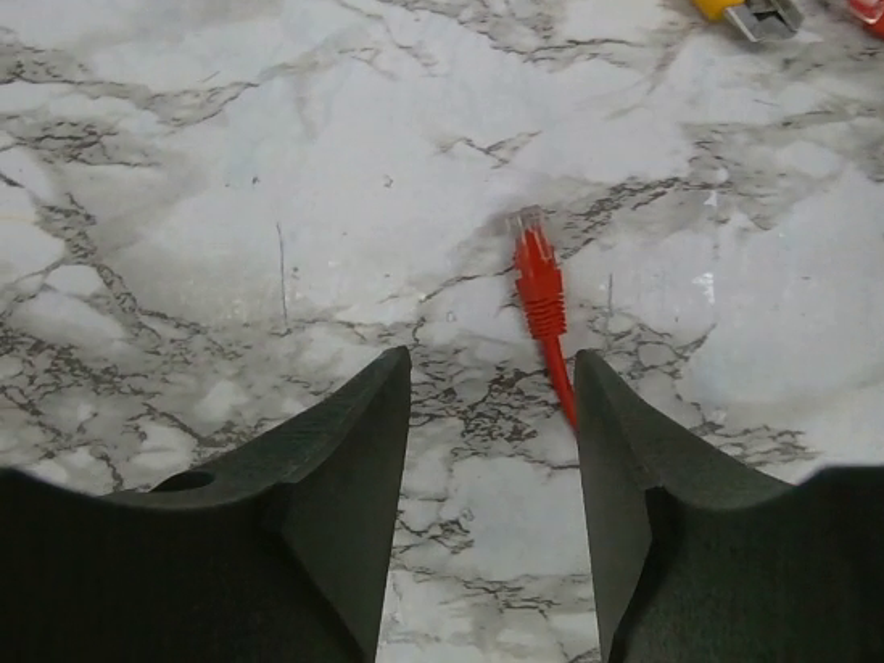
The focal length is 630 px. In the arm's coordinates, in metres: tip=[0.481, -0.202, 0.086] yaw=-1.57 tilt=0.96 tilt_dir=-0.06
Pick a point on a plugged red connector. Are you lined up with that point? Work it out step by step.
Plugged red connector: at (538, 284)
Spot straight below the gripper: (484, 355)
Error right in the image ≈ 0.017 m
Error up in the image ≈ 0.023 m
Image right, in the arm's axes = (cos(yaw), sin(yaw)) = (cos(-1.57), sin(-1.57)) = (0.001, -1.000)
Image up, in the arm's axes = (-sin(yaw), cos(yaw)) = (1.000, 0.001)
Move = error right × image right + error up × image up = 0.017 × (0.001, -1.000) + 0.023 × (1.000, 0.001) = (0.023, -0.017) m
Goal = tip + move = (0.481, -0.202) + (0.023, -0.017) = (0.504, -0.219) m
Length of the move = √(0.023² + (-0.017)²) = 0.029 m
Lined up (within 0.02 m)? 0.029 ≥ 0.02, so no
